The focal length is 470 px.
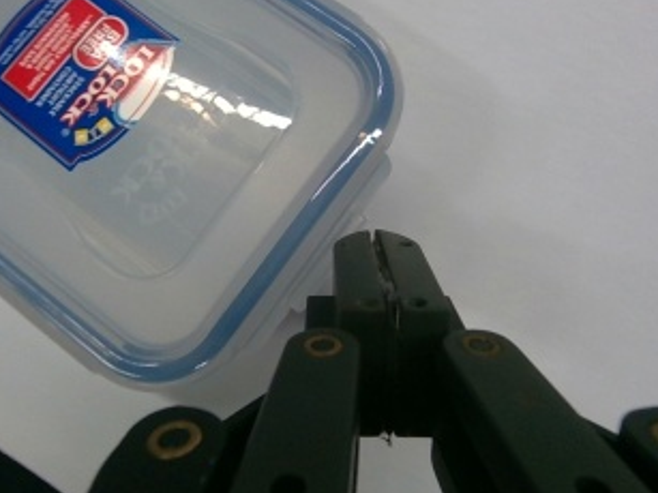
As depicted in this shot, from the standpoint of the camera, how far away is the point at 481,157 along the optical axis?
161 millimetres

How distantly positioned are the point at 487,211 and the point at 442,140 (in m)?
0.029

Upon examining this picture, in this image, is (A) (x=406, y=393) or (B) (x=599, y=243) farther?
(B) (x=599, y=243)

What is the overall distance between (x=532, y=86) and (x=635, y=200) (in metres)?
0.053

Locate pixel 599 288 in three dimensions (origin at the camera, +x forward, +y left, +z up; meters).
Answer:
(0.155, -0.091, -0.014)

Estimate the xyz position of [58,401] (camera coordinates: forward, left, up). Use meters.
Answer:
(0.163, 0.094, -0.054)

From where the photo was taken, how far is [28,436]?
0.163 m

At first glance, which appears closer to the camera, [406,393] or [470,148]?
[406,393]

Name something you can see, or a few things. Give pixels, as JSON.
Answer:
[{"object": "container", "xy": [127, 170]}]

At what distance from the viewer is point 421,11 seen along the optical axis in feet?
0.549

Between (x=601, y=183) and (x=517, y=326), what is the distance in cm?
5.8

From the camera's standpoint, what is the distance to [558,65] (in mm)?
163

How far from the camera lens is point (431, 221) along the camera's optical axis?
0.525 feet

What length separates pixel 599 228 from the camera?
157 millimetres

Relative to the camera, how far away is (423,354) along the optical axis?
0.079 metres

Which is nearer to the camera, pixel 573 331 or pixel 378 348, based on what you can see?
pixel 378 348

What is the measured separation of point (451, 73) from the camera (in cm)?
16.5
